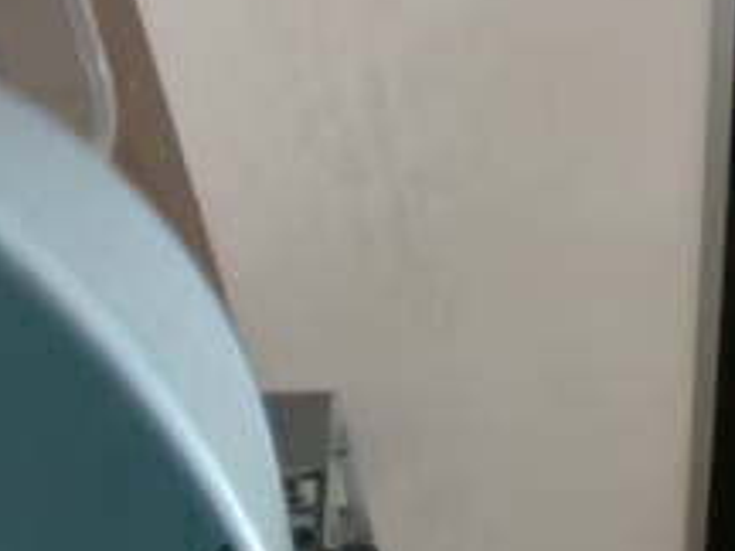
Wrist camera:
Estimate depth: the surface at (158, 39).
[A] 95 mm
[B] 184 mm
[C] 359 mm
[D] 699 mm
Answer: D
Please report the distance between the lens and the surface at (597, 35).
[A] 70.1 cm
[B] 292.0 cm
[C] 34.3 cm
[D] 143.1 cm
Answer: A
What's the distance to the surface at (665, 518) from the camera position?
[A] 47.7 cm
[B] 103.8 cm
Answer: B
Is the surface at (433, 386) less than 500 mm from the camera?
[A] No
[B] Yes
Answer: A
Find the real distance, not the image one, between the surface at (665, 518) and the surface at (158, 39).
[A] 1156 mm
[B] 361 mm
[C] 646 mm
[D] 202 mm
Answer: C
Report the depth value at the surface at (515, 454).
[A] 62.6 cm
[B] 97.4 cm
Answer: B
